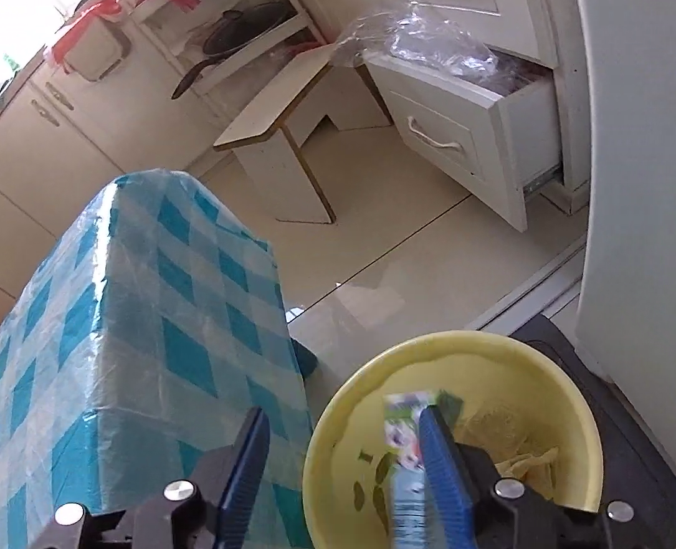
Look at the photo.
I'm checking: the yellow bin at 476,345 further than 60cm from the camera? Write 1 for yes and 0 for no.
0
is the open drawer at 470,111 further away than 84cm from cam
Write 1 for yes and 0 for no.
0
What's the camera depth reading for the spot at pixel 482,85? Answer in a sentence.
It's 38.8cm away.
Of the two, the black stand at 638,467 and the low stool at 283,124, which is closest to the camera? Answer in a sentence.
The black stand sits closer.
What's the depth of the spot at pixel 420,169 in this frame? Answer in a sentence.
It's about 79.2cm away.
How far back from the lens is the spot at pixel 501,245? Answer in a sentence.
The camera is 60.2cm from the spot at pixel 501,245.
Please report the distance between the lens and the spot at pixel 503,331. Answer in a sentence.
I'd say 52.1cm.
